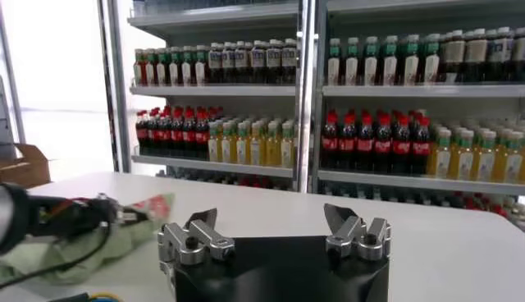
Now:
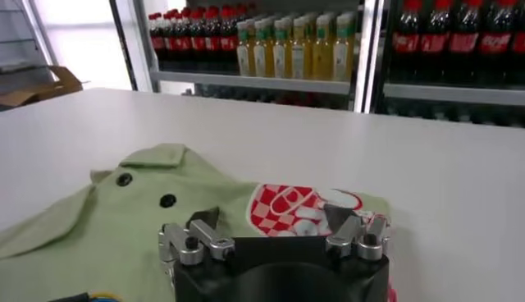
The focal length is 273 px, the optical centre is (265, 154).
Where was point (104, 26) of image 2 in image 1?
[83, 112]
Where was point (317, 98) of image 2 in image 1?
[271, 179]
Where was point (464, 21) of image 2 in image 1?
[363, 131]
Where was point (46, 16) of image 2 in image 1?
[22, 100]
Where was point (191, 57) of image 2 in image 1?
[170, 145]
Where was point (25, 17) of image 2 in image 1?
[2, 100]
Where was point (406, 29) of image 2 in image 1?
[328, 134]
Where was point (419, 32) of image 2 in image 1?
[337, 136]
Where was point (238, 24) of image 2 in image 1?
[210, 123]
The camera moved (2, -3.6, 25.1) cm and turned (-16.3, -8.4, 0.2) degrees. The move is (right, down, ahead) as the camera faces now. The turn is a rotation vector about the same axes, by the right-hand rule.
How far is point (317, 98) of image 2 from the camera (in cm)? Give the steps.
Same point in image 1: (271, 179)
Lens distortion: small
Corrected for the turn = (271, 179) rotated by (16.3, 8.4, -0.2) degrees = (312, 100)
Disparity in x = 312 - 317 = -5 px, too small to triangulate
Estimated depth ~ 114.8 cm
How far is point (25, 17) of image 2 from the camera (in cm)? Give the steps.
Same point in image 1: (2, 100)
Lens distortion: small
Corrected for the turn = (2, 100) rotated by (16.3, 8.4, -0.2) degrees = (50, 25)
Disparity in x = 50 - 25 = 25 px
Pixels from centre = 50 - 265 = -215 px
Depth = (focal length * move right - pixels from centre * move ahead) / disparity = (273 * 2 - (-215) * 25.1) / 25 = (546 - (-5396.5)) / 25 = 5942.5 / 25 = 237.7 cm
